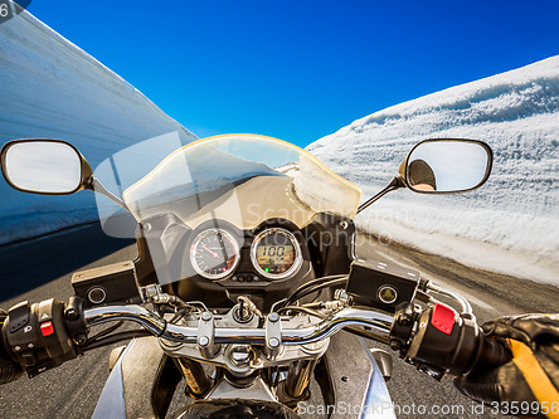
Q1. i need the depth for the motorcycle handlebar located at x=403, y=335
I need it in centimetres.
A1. 34.3 centimetres

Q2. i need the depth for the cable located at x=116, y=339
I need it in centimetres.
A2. 39.3 centimetres

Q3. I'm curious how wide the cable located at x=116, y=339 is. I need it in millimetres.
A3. 9 millimetres

